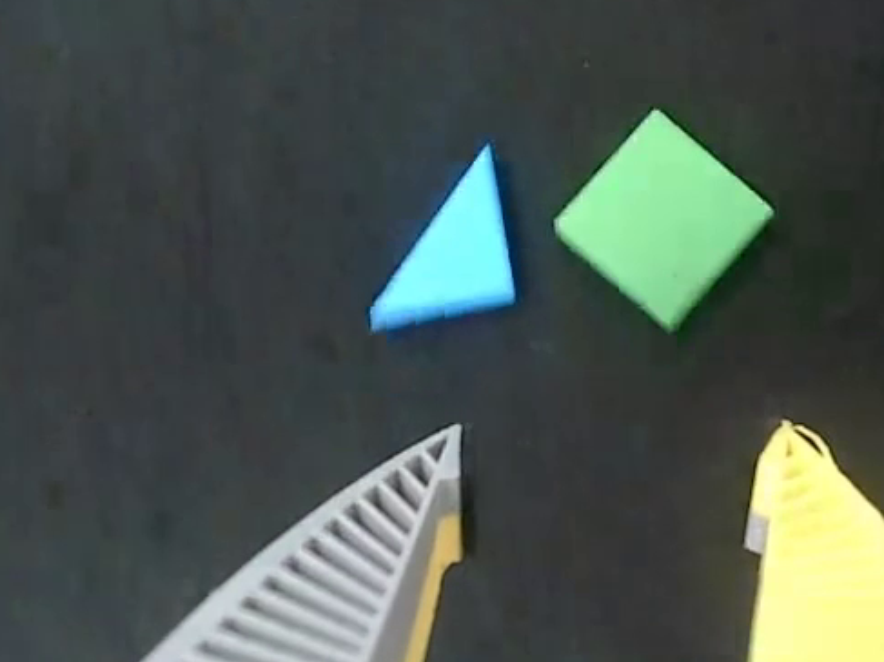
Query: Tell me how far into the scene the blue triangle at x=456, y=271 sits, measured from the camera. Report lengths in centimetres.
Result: roughly 18.4 cm
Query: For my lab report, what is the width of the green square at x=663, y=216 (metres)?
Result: roughly 0.035 m
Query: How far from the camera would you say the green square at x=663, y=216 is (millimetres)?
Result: roughly 179 mm
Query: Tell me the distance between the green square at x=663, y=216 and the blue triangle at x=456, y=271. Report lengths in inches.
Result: roughly 1.8 in
